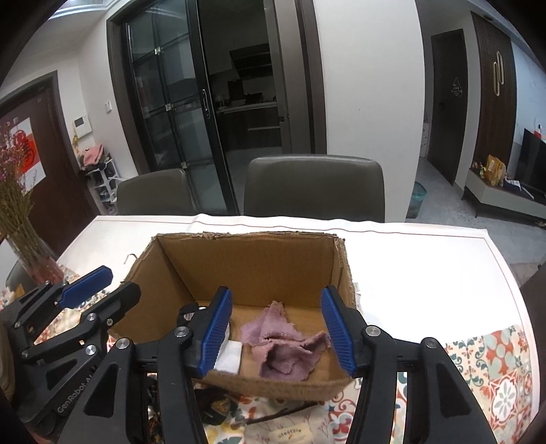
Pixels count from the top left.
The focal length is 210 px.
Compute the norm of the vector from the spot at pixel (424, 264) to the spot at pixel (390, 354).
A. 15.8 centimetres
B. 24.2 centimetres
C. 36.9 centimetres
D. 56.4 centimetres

C. 36.9 centimetres

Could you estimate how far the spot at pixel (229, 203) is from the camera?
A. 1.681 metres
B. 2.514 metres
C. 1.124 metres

A. 1.681 metres

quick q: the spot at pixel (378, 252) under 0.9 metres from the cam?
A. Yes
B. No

A. Yes

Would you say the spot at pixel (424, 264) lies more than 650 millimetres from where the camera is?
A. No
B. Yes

A. No

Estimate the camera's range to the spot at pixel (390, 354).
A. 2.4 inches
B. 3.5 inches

A. 2.4 inches

